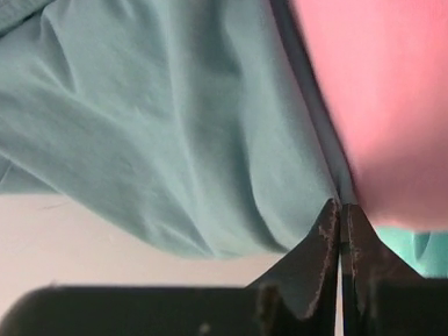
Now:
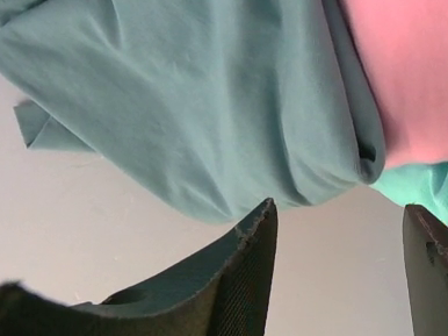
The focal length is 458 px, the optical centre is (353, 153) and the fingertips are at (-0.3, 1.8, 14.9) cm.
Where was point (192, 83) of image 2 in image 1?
[157, 124]
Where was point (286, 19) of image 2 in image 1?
[246, 71]
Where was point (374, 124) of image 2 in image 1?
[347, 187]
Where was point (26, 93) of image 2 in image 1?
out of view
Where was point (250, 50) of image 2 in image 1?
[206, 105]
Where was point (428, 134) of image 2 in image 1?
[404, 202]
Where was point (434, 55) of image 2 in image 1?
[406, 124]
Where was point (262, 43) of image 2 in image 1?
[221, 96]
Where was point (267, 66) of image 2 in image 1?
[229, 120]
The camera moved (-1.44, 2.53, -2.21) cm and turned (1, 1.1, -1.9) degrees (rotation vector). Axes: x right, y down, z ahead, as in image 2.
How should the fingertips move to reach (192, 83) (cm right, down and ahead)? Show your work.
In image 1: (157, 124)
Lens distortion: small
With the camera's turn undone = (157, 124) rotated by (-1, -1.1, 1.9) degrees = (148, 125)
Shift in x = 148 − 192 = -44 px
Pixels from centre = 148 − 353 = -205 px
Depth = (focal length × move right − pixels from centre × move ahead) ÷ shift = (458 × (-1.44) − (-205) × (-2.21)) ÷ (-44) = (-659.52 − 453.05) ÷ (-44) = -1112.57 ÷ (-44) = 25.3 cm
Right of the camera ≈ -9.0 cm
Down from the camera ≈ -3.9 cm
From the fingertips = (right, down, depth) − fingertips = (-9.0, -3.9, 25.3) − (-0.3, 1.8, 14.9) = (-8.7, -5.7, 10.4) cm
Between the fingers? no
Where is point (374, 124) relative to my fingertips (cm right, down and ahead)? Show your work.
In image 1: (347, 187)
Lens distortion: small
With the camera's turn undone = (347, 187) rotated by (-1, -1.1, 1.9) degrees = (337, 195)
Shift in y = 195 − 124 = 71 px
Pixels from centre = 195 − 153 = 42 px
Depth = (focal length × move down − pixels from centre × move ahead) ÷ shift = (458 × 2.53 − 42 × (-2.21)) ÷ 71 = (1158.74 − (-92.82)) ÷ 71 = 1251.56 ÷ 71 = 17.6 cm
Right of the camera = (x − centre x) × depth ÷ focal length = (374 − 353) × 17.6 ÷ 458 = 0.8 cm
Down from the camera = (y − centre y) × depth ÷ focal length = (124 − 153) × 17.6 ÷ 458 = -1.1 cm
From the fingertips = (right, down, depth) − fingertips = (0.8, -1.1, 17.6) − (-0.3, 1.8, 14.9) = (1.1, -2.9, 2.7) cm
Between the fingers? no
